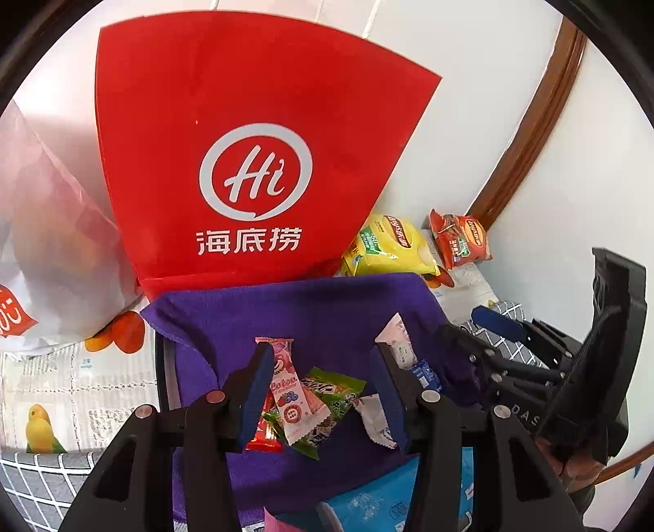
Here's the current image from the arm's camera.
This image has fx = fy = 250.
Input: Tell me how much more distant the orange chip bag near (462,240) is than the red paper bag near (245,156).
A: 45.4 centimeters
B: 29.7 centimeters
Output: B
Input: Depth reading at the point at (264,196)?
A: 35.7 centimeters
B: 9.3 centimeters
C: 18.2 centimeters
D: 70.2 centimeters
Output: C
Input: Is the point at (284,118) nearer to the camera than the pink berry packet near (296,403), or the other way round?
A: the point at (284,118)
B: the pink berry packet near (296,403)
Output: A
